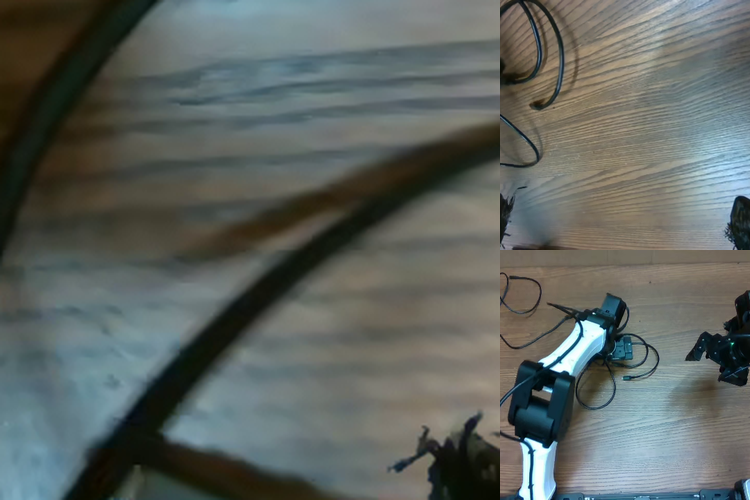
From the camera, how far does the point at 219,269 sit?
0.106 metres

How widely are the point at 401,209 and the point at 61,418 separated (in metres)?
0.064

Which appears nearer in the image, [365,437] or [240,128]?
[240,128]

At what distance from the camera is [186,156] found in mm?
99

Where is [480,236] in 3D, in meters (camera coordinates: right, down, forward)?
(0.035, -0.002, 0.115)

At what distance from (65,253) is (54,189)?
0.010m

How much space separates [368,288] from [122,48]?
0.054 m

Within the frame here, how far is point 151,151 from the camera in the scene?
0.098 metres

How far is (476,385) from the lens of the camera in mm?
124

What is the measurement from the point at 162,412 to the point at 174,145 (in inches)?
1.76

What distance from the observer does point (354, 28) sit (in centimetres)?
9.9

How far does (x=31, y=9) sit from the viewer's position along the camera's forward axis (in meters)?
0.087

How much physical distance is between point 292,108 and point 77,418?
0.198ft

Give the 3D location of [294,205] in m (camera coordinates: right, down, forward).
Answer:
(0.006, -0.007, 0.106)

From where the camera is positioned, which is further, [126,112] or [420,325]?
[420,325]

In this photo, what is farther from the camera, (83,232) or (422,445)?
(422,445)

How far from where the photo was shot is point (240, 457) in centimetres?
11.8

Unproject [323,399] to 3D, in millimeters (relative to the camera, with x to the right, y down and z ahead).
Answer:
(12, 25, 118)

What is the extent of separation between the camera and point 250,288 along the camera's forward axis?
0.356ft

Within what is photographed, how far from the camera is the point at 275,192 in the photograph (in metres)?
0.104

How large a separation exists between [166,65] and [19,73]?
0.021 meters
